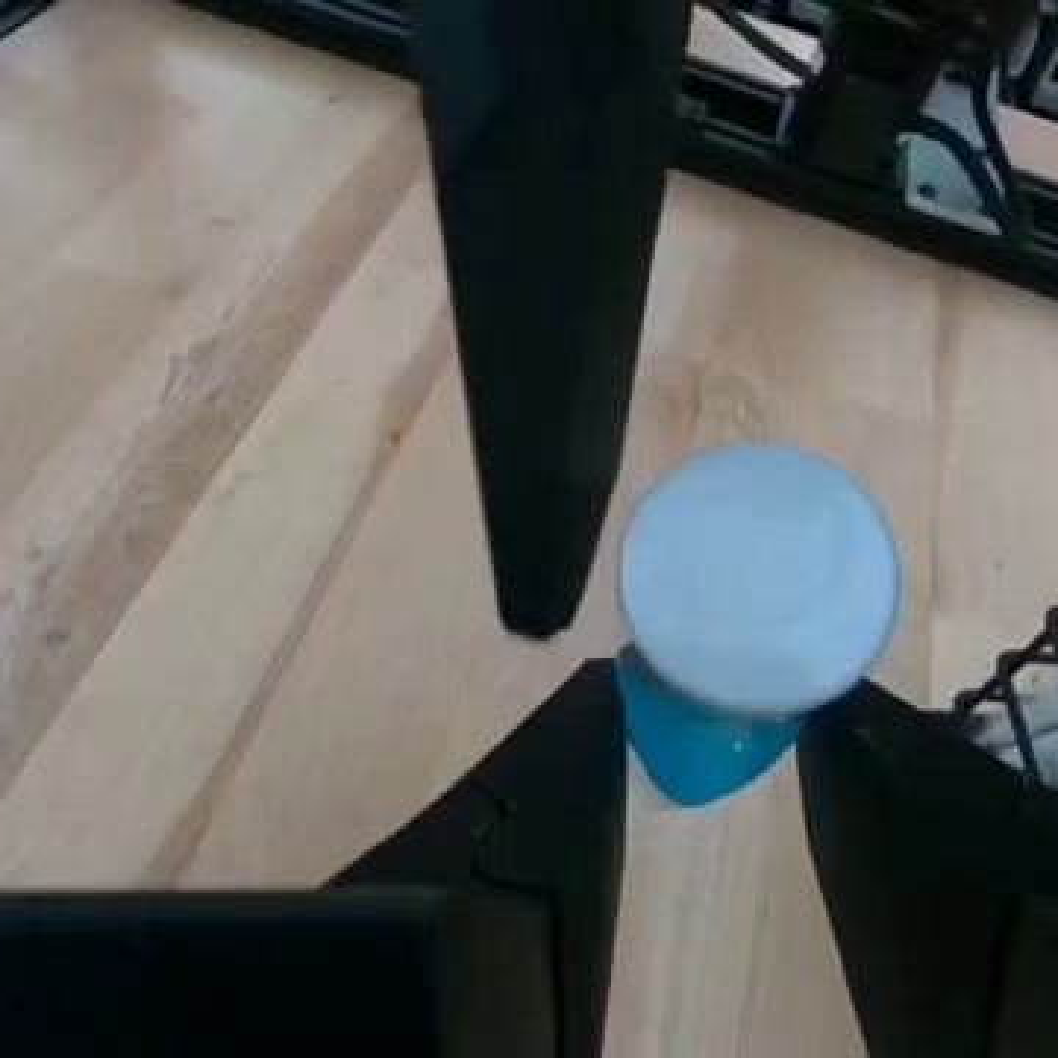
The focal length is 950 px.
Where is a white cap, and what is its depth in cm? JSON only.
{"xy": [759, 574], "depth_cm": 7.3}
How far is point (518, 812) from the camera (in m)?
0.067
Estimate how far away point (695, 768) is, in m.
0.089
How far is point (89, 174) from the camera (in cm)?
36.0
